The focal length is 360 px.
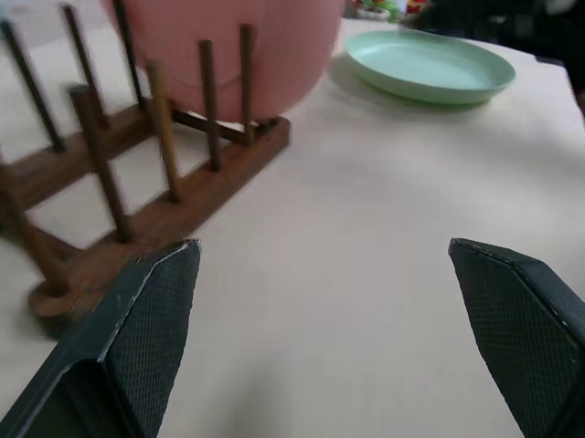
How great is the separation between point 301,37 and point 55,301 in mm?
188

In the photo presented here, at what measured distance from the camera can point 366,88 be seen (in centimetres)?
38.8

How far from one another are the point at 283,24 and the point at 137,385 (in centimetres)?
20.2

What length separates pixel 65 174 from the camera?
232 mm

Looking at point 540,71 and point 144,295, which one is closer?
point 144,295

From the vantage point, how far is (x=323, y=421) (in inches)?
5.40

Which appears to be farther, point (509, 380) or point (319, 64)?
point (319, 64)

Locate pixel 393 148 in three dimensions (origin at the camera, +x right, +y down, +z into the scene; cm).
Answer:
(8.4, -6.0, 30.0)

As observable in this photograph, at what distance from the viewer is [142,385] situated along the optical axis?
0.214 ft

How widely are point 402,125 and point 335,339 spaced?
9.25 inches

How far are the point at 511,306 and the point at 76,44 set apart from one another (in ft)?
0.87

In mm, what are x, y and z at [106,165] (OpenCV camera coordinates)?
(-79, -23, 153)

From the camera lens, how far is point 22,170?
8.60 inches

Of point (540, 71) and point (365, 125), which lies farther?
point (540, 71)

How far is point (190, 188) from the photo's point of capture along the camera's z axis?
215 mm

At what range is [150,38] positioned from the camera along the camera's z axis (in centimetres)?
25.1

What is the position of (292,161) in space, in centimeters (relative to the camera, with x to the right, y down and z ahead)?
(0.0, -4.5, 27.7)

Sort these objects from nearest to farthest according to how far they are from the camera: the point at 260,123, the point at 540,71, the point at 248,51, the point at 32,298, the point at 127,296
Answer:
the point at 127,296
the point at 32,298
the point at 248,51
the point at 260,123
the point at 540,71

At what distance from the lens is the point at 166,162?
0.614ft

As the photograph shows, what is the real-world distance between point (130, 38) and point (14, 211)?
0.572 feet

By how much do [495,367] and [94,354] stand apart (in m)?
0.08

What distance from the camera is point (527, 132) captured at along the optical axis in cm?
34.1

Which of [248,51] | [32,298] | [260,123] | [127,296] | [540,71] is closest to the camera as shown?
[127,296]
